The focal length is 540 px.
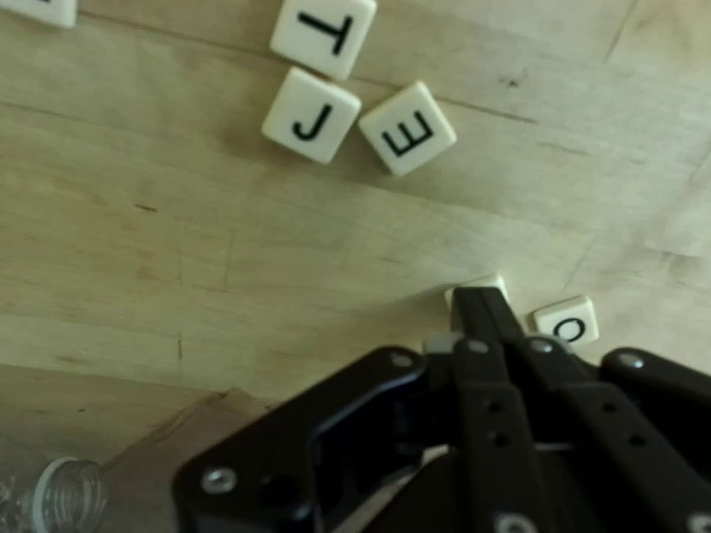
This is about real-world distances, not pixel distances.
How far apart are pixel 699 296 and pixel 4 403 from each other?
0.24 m

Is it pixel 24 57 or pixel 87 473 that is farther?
pixel 87 473

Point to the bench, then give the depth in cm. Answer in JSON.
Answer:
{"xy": [313, 237], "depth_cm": 15.8}

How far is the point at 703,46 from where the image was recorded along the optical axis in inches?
5.06

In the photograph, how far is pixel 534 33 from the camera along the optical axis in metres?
0.13

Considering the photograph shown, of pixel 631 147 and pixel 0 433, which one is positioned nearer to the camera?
pixel 631 147

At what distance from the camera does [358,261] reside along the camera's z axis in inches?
6.46

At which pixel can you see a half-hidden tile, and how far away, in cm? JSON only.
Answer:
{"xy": [486, 281], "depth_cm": 17.0}

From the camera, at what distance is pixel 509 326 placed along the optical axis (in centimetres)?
13.9

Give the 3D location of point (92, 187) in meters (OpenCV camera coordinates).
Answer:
(-0.069, -0.021, 0.147)

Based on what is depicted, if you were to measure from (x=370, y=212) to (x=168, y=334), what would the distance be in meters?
0.08

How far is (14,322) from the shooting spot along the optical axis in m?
0.17

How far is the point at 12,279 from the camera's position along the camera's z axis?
0.16 meters

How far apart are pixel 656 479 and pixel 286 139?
0.342 feet

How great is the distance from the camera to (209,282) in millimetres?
167

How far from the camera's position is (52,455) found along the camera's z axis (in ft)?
0.70

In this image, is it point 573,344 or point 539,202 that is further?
point 573,344

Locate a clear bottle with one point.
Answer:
[69,495]

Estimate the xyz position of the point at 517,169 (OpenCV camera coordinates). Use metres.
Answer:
(0.044, -0.026, 0.147)

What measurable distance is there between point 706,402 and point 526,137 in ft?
0.25
